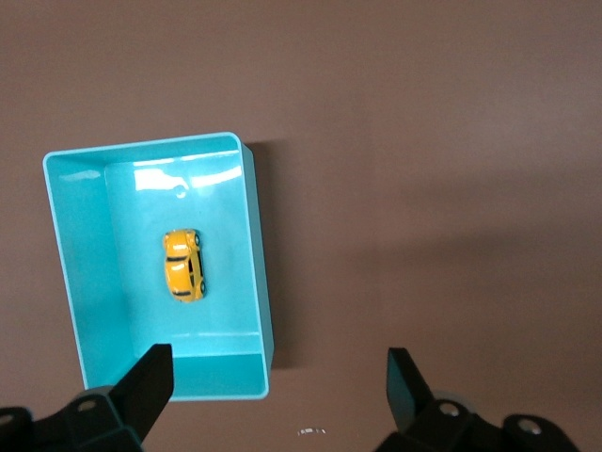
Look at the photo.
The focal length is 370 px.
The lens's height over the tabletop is fifty-one centimetres.
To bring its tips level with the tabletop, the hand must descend thirty-five centimetres.
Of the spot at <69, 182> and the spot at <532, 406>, the spot at <69, 182> is higher.
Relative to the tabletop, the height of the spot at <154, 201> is zero centimetres.
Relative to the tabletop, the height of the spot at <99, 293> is five centimetres.
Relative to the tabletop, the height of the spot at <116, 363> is four centimetres.
